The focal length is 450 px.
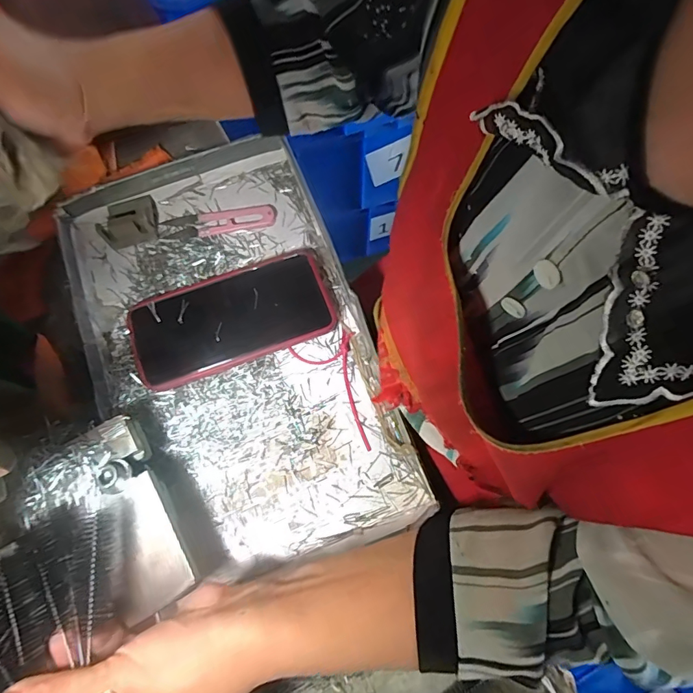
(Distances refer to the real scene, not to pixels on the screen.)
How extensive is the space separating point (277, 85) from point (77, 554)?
12.53 inches

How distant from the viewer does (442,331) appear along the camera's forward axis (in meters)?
0.249

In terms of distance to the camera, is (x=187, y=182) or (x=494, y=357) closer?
(x=494, y=357)

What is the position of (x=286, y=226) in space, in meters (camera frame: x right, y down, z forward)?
(-0.055, -0.110, 0.412)

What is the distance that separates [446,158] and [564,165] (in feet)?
0.256

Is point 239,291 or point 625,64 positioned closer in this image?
point 625,64

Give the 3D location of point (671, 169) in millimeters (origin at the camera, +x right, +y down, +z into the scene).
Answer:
(98, -53, 135)

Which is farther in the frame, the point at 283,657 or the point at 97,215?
the point at 97,215

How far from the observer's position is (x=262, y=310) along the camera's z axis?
14.55 inches

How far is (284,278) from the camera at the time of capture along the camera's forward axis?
1.234 ft

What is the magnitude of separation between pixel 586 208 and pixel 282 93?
23.8cm

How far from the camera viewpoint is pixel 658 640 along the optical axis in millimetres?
201

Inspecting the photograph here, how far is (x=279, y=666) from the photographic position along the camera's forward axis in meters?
0.215

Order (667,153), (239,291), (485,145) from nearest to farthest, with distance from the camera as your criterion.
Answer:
(667,153) → (485,145) → (239,291)

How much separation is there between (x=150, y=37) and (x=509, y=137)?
0.225m

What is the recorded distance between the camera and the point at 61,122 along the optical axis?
241mm

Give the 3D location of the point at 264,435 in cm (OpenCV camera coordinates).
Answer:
(-6.5, 7.1, 35.7)

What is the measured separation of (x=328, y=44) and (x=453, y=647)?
367 millimetres

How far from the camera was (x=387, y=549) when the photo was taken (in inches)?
10.37

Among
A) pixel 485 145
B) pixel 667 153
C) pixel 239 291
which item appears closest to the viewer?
pixel 667 153

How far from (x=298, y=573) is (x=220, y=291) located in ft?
0.733

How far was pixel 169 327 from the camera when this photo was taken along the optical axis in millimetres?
365

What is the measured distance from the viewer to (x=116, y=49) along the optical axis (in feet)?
0.837
